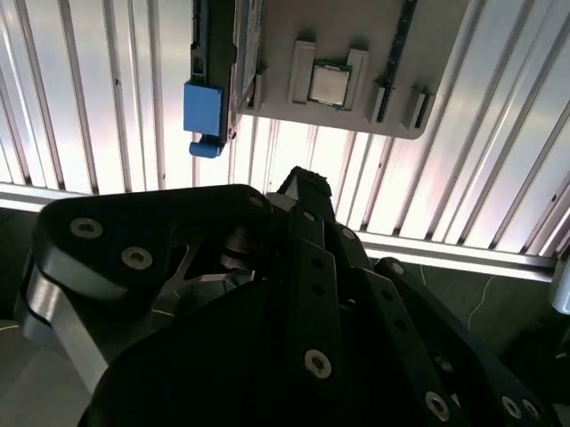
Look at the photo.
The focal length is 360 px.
How much more distant from the viewpoint is the surface at 536,165 than the surface at 378,88? A rough figure will do. Reply in plain English.
Answer:
The surface at 536,165 is farther from the camera than the surface at 378,88 by 58 millimetres.
Depth reading at the surface at 340,61? A rough figure will do. Reply in plain English.
Answer:
The surface at 340,61 sits 318 millimetres from the camera.
Tell me the distance between the camera and the surface at 69,325. A rough figure will do. Reply in plain English.
Answer:
The surface at 69,325 lies at roughly 69 millimetres from the camera.
Not the pixel distance, the real one: how far is the surface at 69,325 from the surface at 548,278? A rough figure will do. Reply in plain English.
Answer:
The distance of the surface at 69,325 from the surface at 548,278 is about 529 millimetres.
